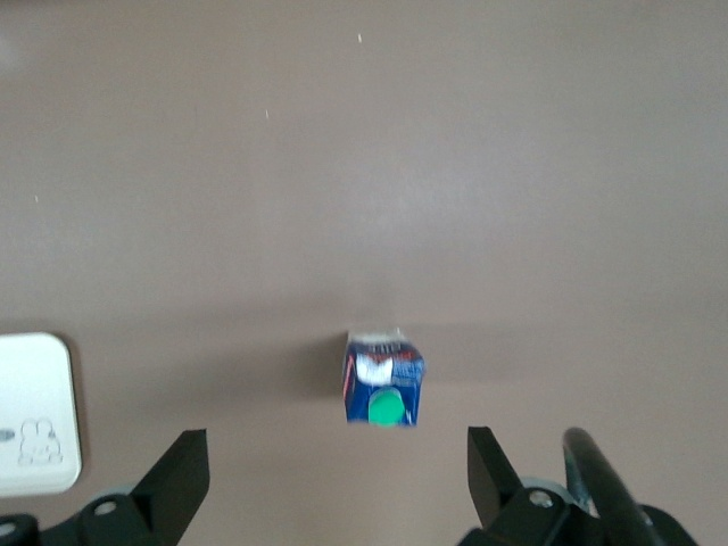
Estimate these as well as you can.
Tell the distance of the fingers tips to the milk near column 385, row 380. Roughly 0.246 m.
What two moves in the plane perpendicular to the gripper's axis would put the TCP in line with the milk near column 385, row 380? Right 0.030 m, then down 0.065 m.
